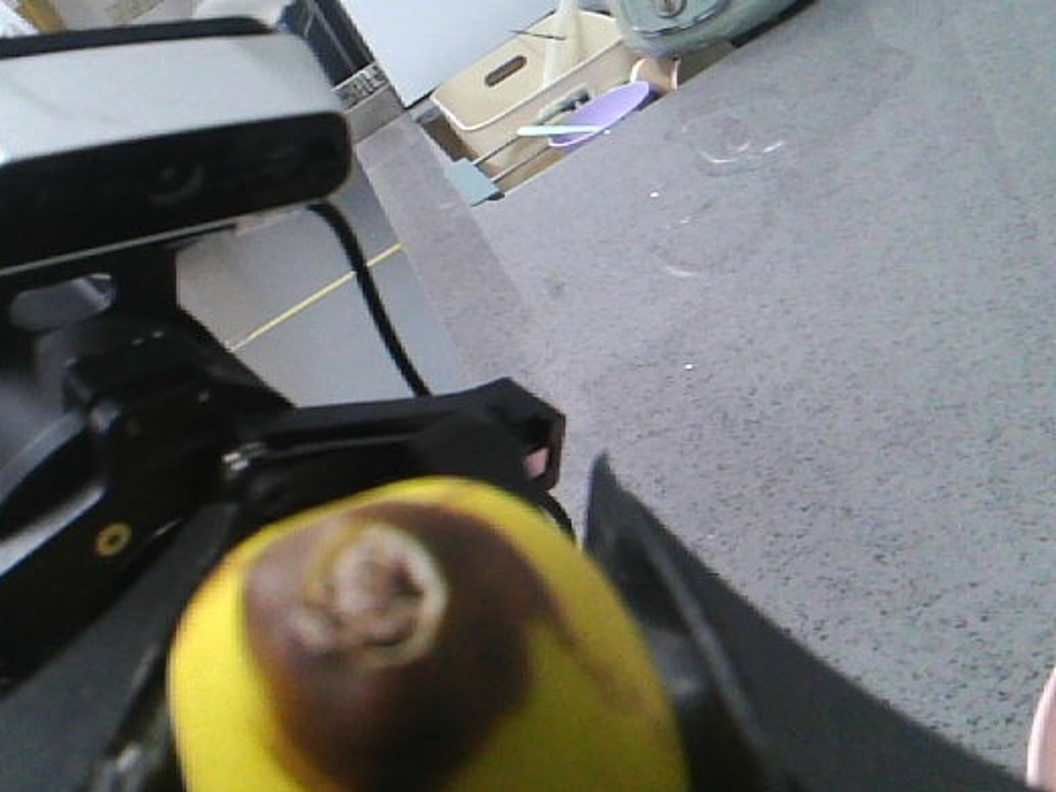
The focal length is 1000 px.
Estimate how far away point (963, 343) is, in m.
0.517
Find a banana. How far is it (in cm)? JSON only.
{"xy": [404, 647], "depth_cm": 6.9}
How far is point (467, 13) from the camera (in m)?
1.735
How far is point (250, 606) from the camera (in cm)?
7.8
